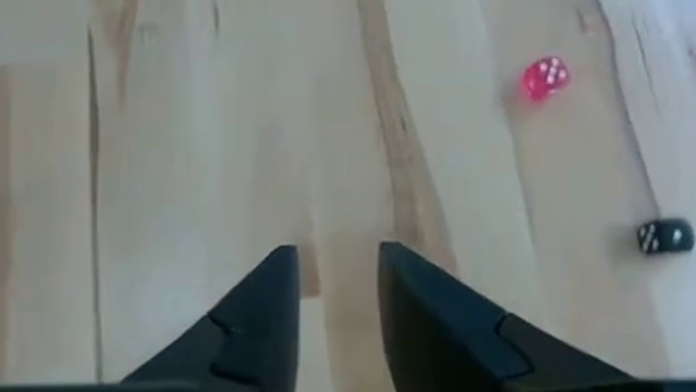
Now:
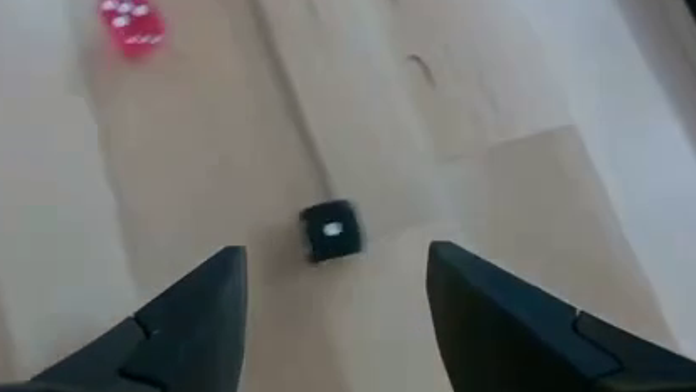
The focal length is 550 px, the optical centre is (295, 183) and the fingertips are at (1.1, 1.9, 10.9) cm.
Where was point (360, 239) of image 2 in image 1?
[693, 243]
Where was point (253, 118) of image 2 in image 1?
[609, 154]
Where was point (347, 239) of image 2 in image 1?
[686, 242]
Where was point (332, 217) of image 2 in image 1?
[677, 227]
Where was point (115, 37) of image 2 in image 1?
[538, 88]
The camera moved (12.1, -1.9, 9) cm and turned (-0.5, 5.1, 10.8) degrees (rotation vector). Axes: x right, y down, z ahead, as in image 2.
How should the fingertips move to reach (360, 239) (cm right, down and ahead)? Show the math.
Same point in image 1: (693, 243)
Lens distortion: small
Without the rotation = (693, 243) rotated by (0.5, -5.1, -10.8) degrees = (626, 168)
Disparity in x = 626 - 360 = 266 px
Pixels from centre = 626 - 295 = 331 px
Depth = (focal length × move right - pixels from centre × move ahead) / disparity = (550 × 12.1 - 331 × 9) / 266 = (6655 - 2979) / 266 = 3676 / 266 = 13.8 cm
Right of the camera = (x - centre x) × depth / focal length = (360 - 295) × 13.8 / 550 = 1.6 cm
Down from the camera = (y - centre y) × depth / focal length = (239 - 183) × 13.8 / 550 = 1.4 cm
Offset = (right, down, depth) - fingertips = (1.6, 1.4, 13.8) - (1.1, 1.9, 10.9) = (0.5, -0.5, 2.9) cm
Would closing now pinch that exact spot? no
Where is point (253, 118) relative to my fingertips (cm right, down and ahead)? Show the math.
Same point in image 1: (609, 154)
Lens distortion: small
Without the rotation = (609, 154) rotated by (0.5, -5.1, -10.8) degrees = (537, 99)
Disparity in x = 537 - 253 = 284 px
Pixels from centre = 537 - 295 = 242 px
Depth = (focal length × move right - pixels from centre × move ahead) / disparity = (550 × 12.1 - 242 × 9) / 284 = (6655 - 2178) / 284 = 4477 / 284 = 15.8 cm
Right of the camera = (x - centre x) × depth / focal length = (253 - 295) × 15.8 / 550 = -1.2 cm
Down from the camera = (y - centre y) × depth / focal length = (118 - 183) × 15.8 / 550 = -1.9 cm
Offset = (right, down, depth) - fingertips = (-1.2, -1.9, 15.8) - (1.1, 1.9, 10.9) = (-2.3, -3.8, 4.9) cm
Would closing now pinch that exact spot? no
